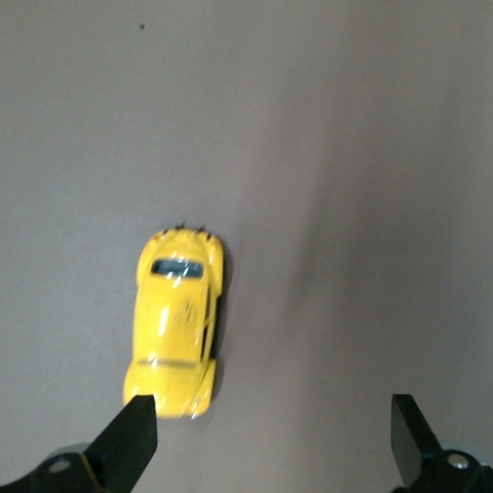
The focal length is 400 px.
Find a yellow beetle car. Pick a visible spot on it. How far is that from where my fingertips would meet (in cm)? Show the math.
Where the fingertips would meet: at (275, 401), depth ~ 16.4 cm
Yellow beetle car: at (172, 367), depth ~ 20.7 cm
Forward = object depth - fingertip depth = 20.7 - 16.4 = 4.3 cm
Right of the fingertips ~ -5.6 cm
Down from the fingertips ~ -0.2 cm
Distance = sqrt(forward**2 + right**2 + down**2) = sqrt(4.3**2 + (-5.6)**2 + (-0.2)**2) = 7.1 cm
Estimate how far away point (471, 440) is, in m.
0.270
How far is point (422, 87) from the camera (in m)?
0.258
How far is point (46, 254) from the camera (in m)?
0.229
